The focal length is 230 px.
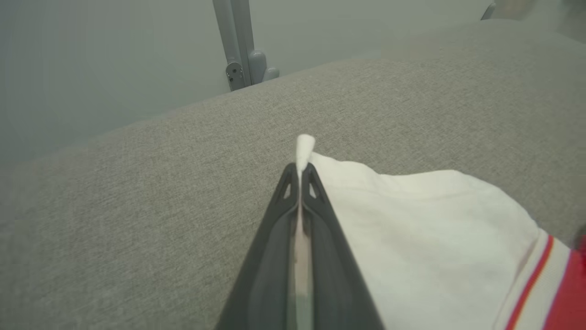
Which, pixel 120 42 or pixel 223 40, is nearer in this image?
pixel 120 42

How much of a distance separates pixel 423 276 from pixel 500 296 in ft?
0.128

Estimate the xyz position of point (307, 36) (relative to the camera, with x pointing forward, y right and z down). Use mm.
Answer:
(533, 38, -290)

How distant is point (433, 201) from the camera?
136 mm

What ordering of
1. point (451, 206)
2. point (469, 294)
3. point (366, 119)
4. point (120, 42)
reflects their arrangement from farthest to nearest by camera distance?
point (120, 42), point (366, 119), point (451, 206), point (469, 294)

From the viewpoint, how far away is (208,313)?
10.0 centimetres

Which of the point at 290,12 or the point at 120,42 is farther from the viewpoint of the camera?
the point at 290,12

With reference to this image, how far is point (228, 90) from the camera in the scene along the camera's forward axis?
1.724ft

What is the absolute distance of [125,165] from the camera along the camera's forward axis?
0.158 meters

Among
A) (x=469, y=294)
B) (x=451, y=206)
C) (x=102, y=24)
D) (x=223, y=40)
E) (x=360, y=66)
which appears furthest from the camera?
(x=223, y=40)

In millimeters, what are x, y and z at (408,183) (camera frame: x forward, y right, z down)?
(146, 76, 17)

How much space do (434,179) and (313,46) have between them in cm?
51.0

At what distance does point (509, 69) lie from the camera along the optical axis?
0.251m

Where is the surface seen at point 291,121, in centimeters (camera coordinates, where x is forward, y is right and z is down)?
(18.6, 0.0, -3.0)

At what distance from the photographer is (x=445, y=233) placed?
0.123 m

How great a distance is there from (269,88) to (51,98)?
405mm

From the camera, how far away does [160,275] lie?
110mm

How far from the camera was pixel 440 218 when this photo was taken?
0.129m

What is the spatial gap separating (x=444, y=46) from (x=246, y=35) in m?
0.359

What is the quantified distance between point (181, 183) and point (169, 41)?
36.2 centimetres

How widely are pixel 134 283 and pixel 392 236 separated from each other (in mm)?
135

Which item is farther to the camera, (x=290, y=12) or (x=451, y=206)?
(x=290, y=12)

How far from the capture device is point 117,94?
40.8 cm
